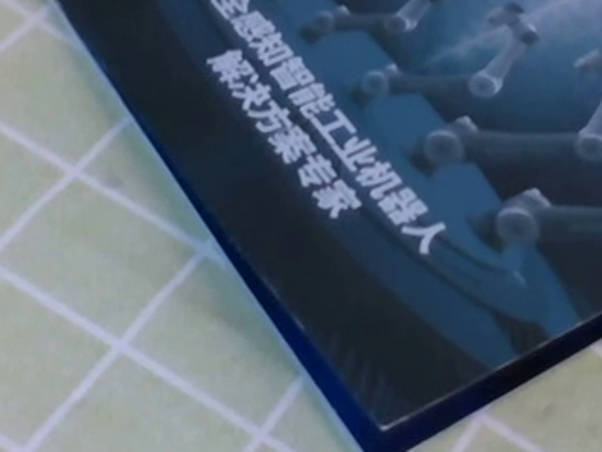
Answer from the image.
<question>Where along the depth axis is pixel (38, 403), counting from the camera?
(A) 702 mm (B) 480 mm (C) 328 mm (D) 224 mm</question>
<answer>C</answer>
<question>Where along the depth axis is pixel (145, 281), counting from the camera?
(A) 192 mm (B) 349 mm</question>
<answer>B</answer>
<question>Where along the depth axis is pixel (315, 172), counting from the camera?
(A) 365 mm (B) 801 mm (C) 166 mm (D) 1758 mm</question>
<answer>A</answer>
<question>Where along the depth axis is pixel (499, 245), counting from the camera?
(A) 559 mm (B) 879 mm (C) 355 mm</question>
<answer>C</answer>
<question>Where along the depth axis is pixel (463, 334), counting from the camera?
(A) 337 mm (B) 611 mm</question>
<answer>A</answer>
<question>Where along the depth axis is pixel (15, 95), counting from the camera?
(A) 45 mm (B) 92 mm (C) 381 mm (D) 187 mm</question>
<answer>C</answer>
